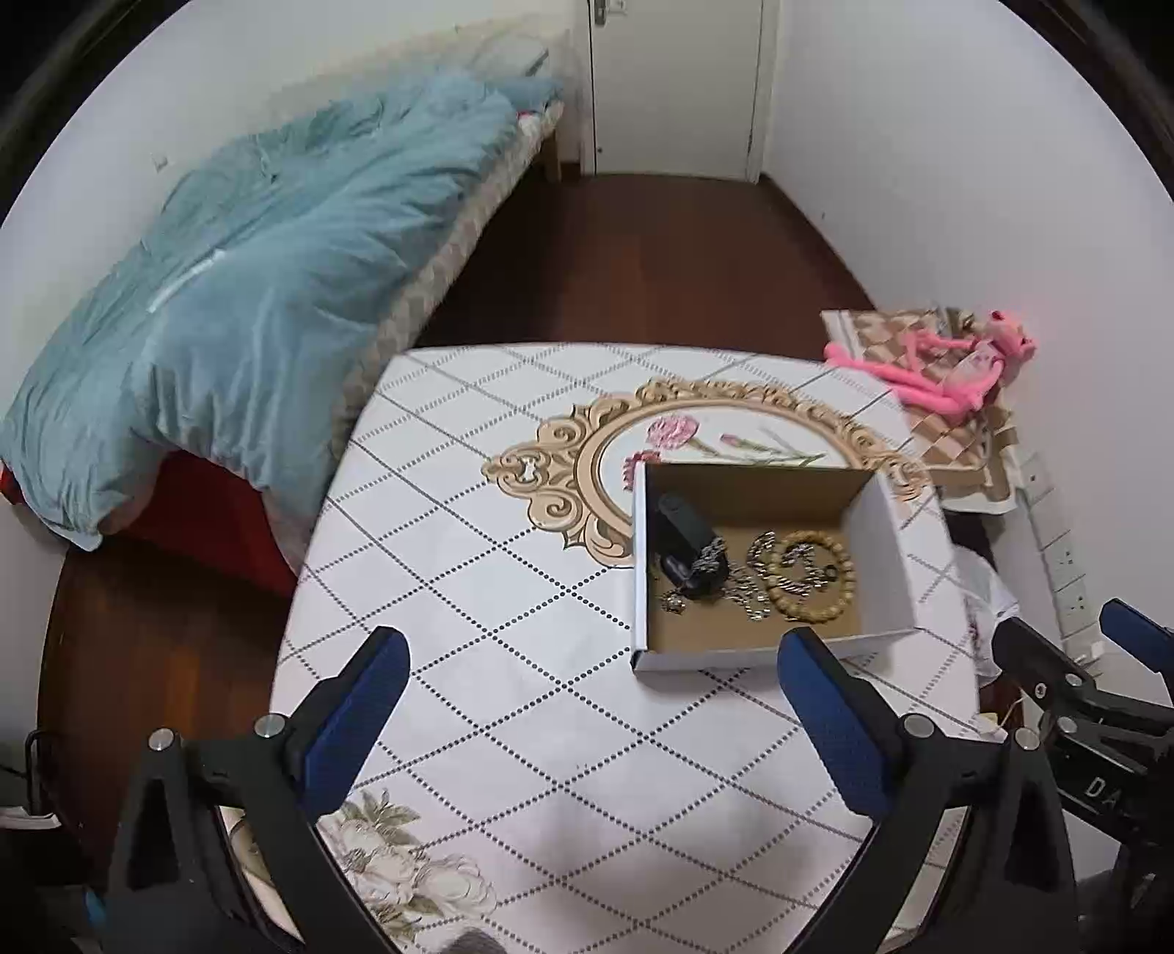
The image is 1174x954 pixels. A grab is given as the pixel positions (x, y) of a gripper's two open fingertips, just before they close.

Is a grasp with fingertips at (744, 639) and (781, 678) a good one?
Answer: No

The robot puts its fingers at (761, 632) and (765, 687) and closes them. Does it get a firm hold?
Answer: Yes

